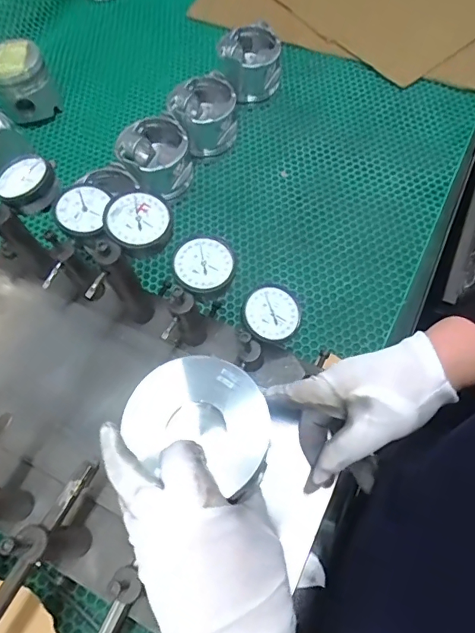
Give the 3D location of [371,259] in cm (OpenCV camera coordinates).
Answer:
(19.1, -8.2, 64.6)

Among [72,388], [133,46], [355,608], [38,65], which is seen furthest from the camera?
[133,46]

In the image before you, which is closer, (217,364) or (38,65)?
(217,364)

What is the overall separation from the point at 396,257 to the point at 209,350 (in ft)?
1.14

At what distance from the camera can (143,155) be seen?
2.271 ft

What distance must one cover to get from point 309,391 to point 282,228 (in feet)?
1.24

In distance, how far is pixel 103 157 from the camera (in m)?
0.76

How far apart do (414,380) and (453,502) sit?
106 millimetres

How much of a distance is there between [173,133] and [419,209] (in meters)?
0.39

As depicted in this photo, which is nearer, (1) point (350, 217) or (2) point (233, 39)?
(1) point (350, 217)

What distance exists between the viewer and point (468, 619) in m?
0.18

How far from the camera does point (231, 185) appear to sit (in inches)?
28.32

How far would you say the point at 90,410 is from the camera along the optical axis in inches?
16.60

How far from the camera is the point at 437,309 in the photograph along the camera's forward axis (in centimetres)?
79.1

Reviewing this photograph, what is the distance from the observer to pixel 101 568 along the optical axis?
35.9 centimetres

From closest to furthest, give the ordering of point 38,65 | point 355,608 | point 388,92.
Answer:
1. point 355,608
2. point 38,65
3. point 388,92

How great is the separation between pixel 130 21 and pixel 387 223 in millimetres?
757

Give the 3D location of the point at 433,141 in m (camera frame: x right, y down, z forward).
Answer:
(0.344, -0.307, 0.794)

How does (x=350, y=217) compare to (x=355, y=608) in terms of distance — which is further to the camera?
(x=350, y=217)

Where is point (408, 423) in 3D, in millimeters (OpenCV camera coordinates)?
(116, 73, 307)

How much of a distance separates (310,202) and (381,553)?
543 mm

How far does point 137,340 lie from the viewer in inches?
17.42

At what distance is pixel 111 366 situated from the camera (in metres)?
0.44
